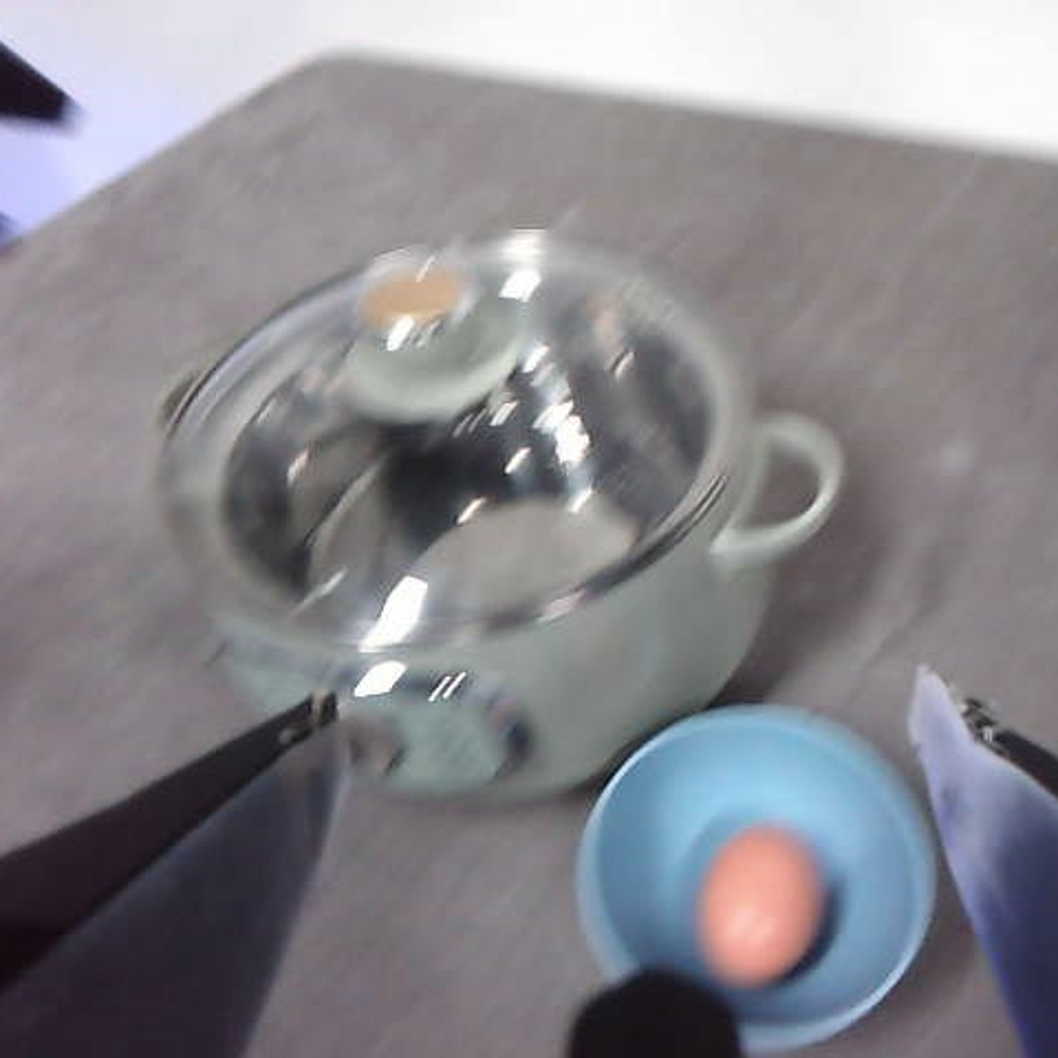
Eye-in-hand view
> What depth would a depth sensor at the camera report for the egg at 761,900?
35.7 centimetres
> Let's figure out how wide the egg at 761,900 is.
4.4 centimetres
